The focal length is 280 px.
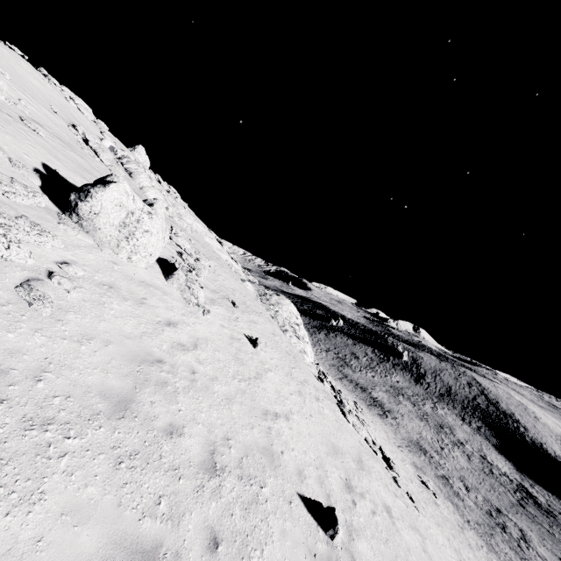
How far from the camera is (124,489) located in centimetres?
436

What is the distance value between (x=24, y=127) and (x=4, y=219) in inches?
338

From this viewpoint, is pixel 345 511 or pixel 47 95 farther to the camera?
pixel 47 95

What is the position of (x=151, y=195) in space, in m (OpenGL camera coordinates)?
(-10.14, 6.70, -22.00)

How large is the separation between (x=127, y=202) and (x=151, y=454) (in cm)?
807

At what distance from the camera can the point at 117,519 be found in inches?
157

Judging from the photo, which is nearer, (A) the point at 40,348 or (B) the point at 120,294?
(A) the point at 40,348

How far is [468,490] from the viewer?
1336 inches

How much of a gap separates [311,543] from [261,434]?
2692mm

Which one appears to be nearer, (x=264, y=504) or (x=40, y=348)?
(x=40, y=348)

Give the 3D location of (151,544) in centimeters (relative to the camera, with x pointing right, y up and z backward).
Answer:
(-186, -380, -404)

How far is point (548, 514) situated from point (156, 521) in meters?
56.9

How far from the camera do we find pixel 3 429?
12.6ft

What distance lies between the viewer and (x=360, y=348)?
262ft

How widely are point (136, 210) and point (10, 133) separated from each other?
6.10 metres

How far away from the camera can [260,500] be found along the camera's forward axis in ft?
20.0

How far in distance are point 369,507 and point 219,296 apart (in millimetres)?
11430

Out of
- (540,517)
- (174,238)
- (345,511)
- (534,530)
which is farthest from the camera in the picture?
(540,517)

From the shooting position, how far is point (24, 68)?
19297 millimetres

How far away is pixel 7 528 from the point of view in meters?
3.16

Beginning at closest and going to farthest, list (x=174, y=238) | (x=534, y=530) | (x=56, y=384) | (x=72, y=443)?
(x=72, y=443) < (x=56, y=384) < (x=174, y=238) < (x=534, y=530)

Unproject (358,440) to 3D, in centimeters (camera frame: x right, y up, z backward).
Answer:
(436, -898, -1575)

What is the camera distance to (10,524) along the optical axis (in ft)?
10.5
